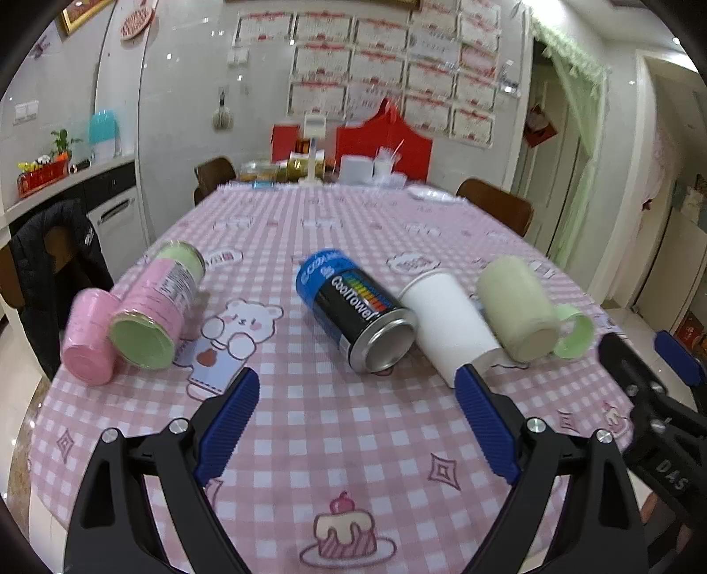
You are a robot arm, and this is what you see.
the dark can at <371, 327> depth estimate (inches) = 7
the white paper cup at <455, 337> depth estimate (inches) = 8
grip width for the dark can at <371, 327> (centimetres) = 6
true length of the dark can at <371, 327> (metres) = 0.12
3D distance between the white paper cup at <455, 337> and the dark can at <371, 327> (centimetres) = 7
